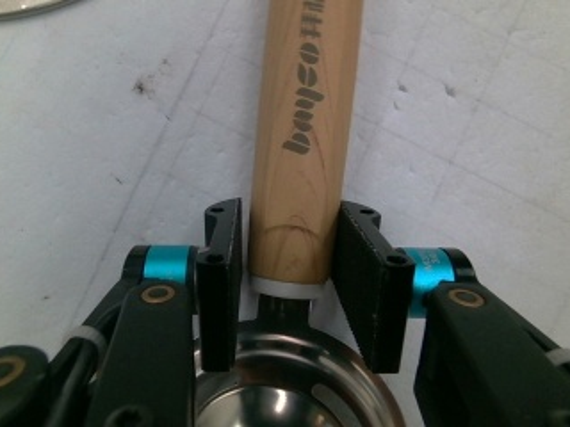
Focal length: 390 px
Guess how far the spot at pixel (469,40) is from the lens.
118 millimeters
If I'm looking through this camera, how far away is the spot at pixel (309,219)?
84 millimeters
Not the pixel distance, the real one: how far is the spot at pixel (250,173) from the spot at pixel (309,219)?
34 millimeters
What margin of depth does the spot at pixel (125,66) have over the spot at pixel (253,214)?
20 millimeters
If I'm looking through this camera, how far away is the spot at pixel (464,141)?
118 millimeters
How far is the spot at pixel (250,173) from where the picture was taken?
112 millimeters
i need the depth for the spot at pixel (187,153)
110 millimeters
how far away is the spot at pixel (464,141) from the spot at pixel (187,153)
81 millimeters
